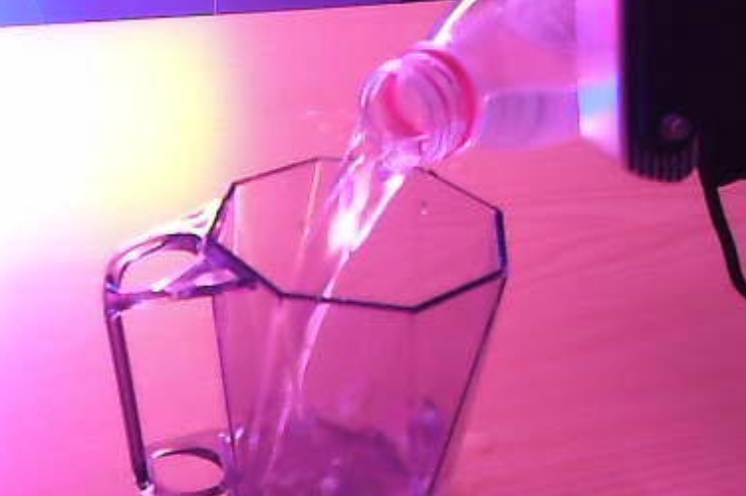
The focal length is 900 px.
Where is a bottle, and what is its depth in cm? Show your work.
Location: (489, 82)
Edges: (368, 78), (574, 42)
Apparent size = sqrt((574 - 368)**2 + (78 - 42)**2) = 209 px
Physical size ~ 5.9 cm
Distance = focal length * physical size / apparent size = 900 * 5.9 / 209 = 25.4 cm
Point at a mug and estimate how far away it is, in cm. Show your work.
Location: (348, 366)
Edges: (103, 289), (468, 398)
Apparent size = sqrt((468 - 103)**2 + (398 - 289)**2) = 381 px
Physical size ~ 9.9 cm
Distance = focal length * physical size / apparent size = 900 * 9.9 / 381 = 23.4 cm
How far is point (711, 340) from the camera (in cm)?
37.7
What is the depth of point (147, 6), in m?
1.812
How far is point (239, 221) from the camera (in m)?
0.255
